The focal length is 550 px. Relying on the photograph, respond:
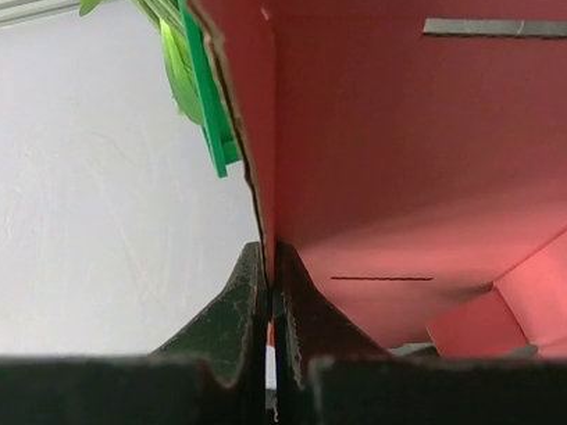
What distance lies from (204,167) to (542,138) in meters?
0.68

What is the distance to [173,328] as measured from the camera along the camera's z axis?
2.436 feet

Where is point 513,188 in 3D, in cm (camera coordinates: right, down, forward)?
(5.4, -0.6, 12.8)

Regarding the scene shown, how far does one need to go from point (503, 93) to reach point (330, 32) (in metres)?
0.04

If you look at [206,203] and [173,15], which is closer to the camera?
[173,15]

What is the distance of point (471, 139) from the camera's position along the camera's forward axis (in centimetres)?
11.1

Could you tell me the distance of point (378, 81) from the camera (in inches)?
3.81

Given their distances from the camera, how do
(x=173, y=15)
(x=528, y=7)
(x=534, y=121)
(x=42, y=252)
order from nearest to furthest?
1. (x=528, y=7)
2. (x=534, y=121)
3. (x=173, y=15)
4. (x=42, y=252)

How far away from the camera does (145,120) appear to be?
0.77 m

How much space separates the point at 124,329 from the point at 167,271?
9.6 cm

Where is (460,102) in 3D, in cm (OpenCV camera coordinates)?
(3.3, -2.1, 10.1)

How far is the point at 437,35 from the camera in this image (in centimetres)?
8.7

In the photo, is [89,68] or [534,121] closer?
[534,121]

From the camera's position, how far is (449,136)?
110mm

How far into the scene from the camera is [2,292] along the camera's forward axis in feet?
2.38

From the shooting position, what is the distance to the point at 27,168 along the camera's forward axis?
0.75 meters

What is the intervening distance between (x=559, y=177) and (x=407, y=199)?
0.03 m

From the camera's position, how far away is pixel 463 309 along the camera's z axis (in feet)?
0.68

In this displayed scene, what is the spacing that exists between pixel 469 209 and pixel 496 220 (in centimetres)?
1.1

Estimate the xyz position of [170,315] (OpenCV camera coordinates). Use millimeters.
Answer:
(-154, 141, 744)

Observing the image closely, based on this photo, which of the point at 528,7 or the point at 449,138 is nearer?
the point at 528,7

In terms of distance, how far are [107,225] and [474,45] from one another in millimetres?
720

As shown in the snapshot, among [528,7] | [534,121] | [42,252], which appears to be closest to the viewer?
[528,7]
